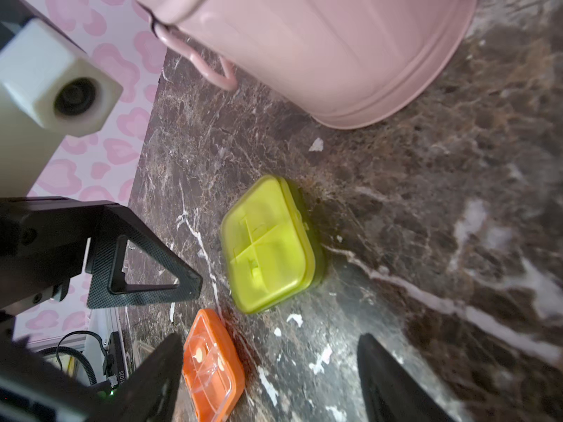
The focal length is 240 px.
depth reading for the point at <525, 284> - 0.085m
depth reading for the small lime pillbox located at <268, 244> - 0.143m
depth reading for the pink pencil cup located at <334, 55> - 0.086m
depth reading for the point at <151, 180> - 0.363m
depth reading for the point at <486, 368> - 0.089m
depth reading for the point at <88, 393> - 0.061m
